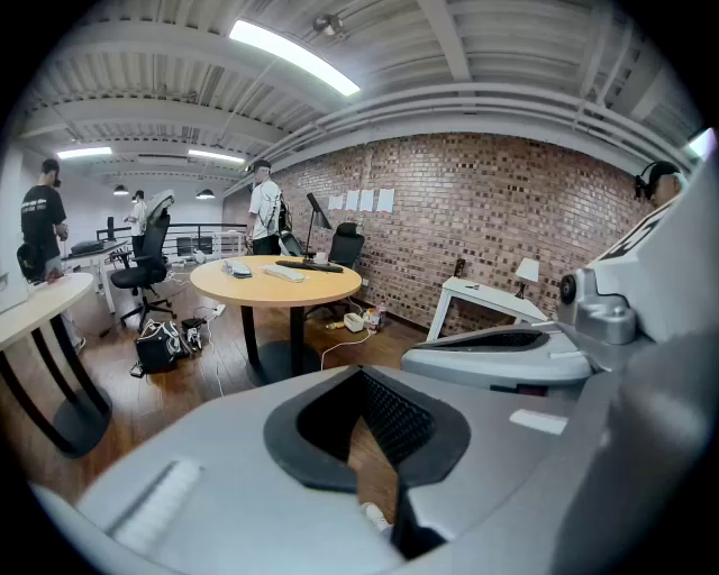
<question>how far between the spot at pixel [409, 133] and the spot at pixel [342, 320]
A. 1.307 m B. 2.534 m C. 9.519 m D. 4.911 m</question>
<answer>B</answer>
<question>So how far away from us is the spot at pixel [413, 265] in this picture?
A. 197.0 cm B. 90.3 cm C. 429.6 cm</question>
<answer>A</answer>
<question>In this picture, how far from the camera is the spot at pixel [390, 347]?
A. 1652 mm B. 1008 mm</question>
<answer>A</answer>
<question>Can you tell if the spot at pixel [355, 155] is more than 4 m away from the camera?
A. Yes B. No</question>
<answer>B</answer>
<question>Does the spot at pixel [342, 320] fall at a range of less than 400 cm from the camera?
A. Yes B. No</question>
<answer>A</answer>
